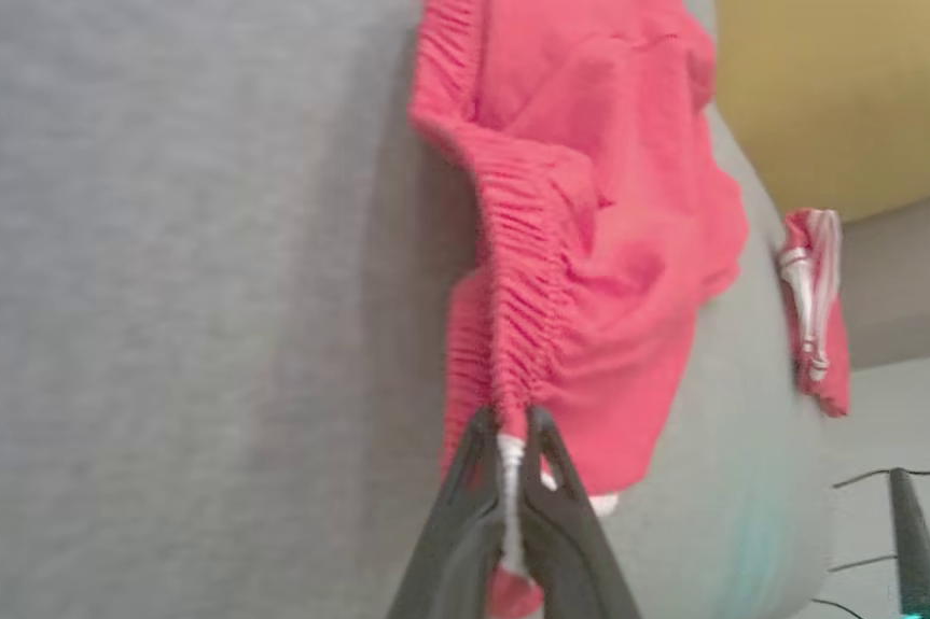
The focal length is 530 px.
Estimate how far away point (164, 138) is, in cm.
11.3
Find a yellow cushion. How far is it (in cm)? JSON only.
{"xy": [876, 53], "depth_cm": 63.5}
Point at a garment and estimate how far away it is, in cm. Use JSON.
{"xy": [808, 257], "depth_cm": 51.1}
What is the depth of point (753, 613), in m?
0.390
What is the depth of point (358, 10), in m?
0.156
